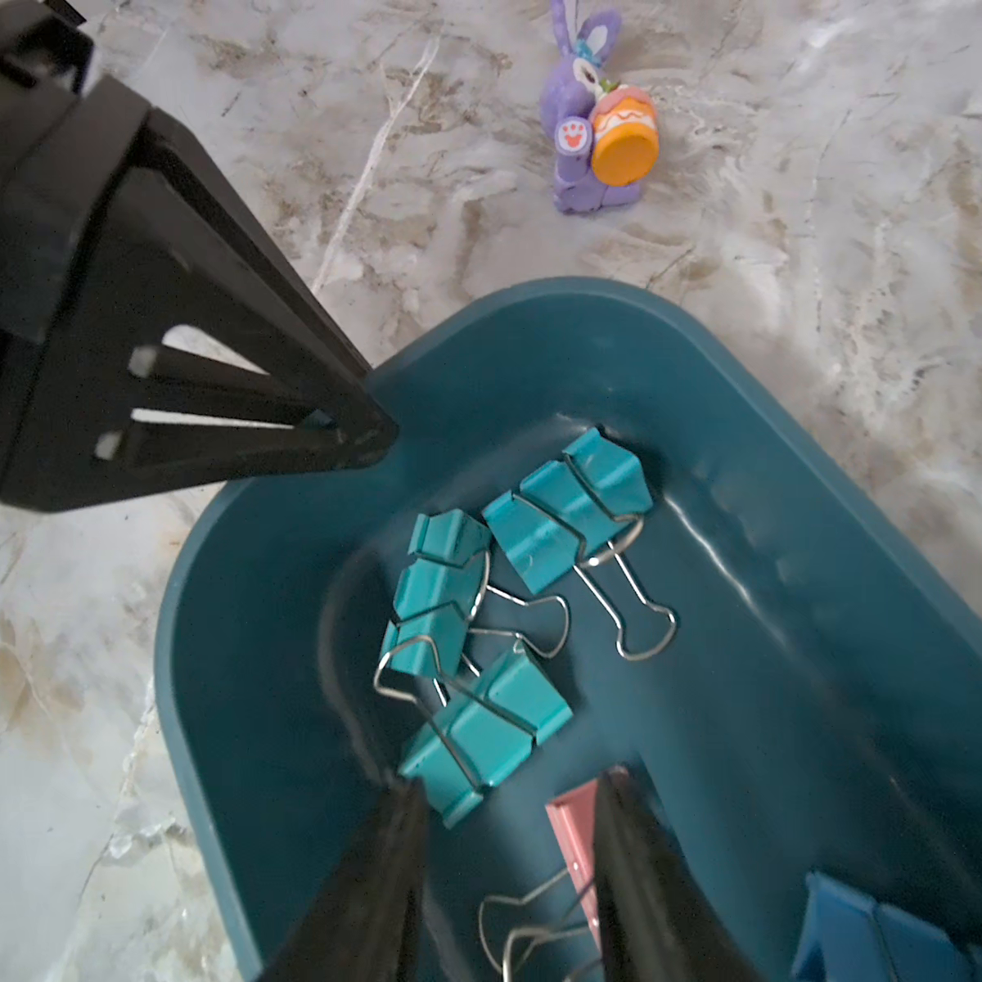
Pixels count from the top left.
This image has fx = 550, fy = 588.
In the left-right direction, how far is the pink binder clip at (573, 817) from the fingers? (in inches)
0.7 to the right
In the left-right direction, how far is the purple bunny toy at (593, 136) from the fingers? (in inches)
1.2 to the right
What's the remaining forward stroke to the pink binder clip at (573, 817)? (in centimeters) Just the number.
3.9
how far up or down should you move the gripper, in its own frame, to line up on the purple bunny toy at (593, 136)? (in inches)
4.2 up
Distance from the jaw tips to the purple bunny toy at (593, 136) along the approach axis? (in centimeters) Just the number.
17.8
